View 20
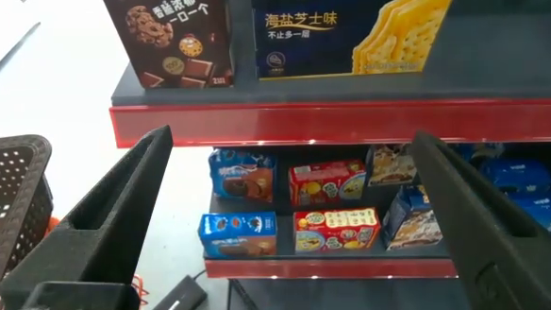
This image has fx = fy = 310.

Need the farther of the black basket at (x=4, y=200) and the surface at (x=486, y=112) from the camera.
The black basket at (x=4, y=200).
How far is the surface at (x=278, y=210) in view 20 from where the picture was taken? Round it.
25 in.
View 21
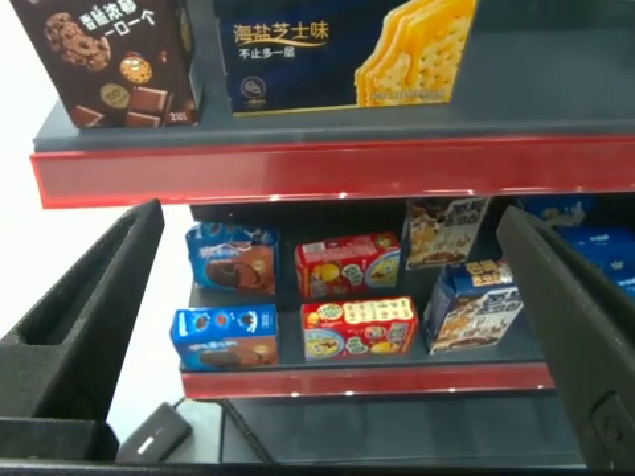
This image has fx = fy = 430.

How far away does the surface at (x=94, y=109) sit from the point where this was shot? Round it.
11 in.
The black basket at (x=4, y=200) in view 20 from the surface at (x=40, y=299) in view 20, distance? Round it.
16 in.
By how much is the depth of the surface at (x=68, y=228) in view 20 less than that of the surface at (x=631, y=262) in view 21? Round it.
20 in.
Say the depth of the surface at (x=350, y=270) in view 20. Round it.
23 in.
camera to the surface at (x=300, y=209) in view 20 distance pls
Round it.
25 in.
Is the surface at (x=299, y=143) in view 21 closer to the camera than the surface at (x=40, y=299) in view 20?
No.
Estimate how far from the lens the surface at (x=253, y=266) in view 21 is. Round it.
25 in.
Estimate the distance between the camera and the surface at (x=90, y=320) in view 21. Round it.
3 in.
